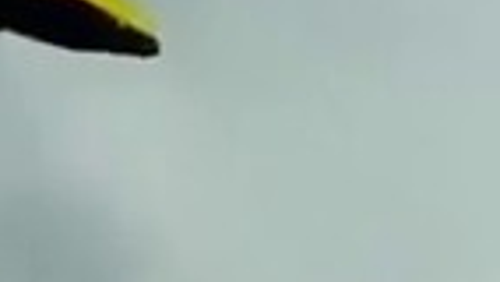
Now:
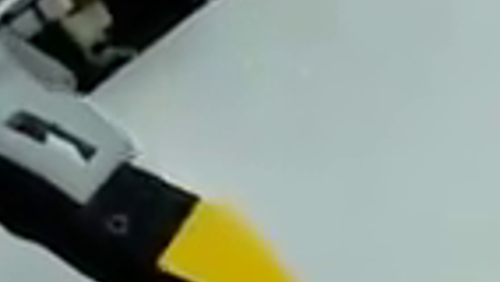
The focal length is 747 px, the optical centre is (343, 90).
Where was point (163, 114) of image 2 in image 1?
hidden
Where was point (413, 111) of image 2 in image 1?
[366, 89]
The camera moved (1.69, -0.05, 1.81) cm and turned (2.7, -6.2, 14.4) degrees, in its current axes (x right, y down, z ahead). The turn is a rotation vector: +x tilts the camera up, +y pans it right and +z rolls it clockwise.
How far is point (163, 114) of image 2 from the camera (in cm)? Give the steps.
Same point in image 1: hidden, so can't triangulate
Estimated depth ~ 43.6 cm
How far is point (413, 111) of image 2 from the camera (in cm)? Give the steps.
Same point in image 1: (366, 89)
Lens distortion: small
With the camera's turn undone = (366, 89) rotated by (-2.7, 6.2, -14.4) degrees = (450, 108)
Shift in x = 450 - 413 = 37 px
Pixels from centre = 450 - 343 = 107 px
Depth = (focal length * move right - pixels from centre * move ahead) / shift = (747 * 1.69 - 107 * 1.81) / 37 = (1262.43 - 193.67) / 37 = 1068.76 / 37 = 28.9 cm
